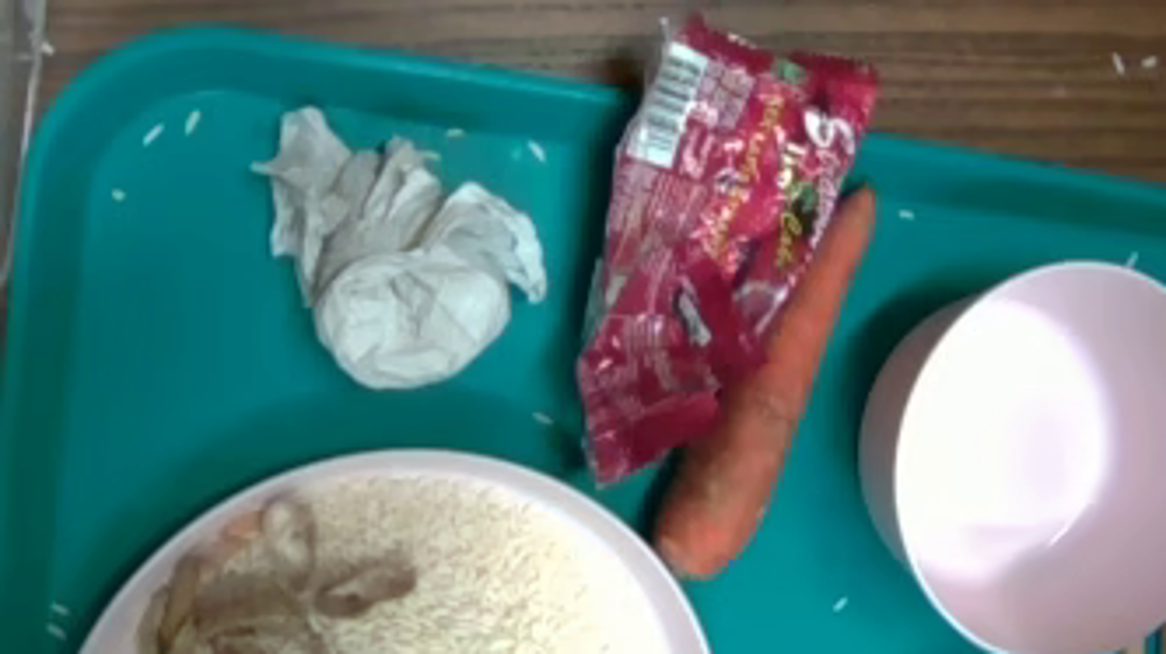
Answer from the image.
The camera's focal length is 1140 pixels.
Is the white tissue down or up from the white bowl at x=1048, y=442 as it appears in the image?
up
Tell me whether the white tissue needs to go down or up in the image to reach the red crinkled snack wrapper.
up
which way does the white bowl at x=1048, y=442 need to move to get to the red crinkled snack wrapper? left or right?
left
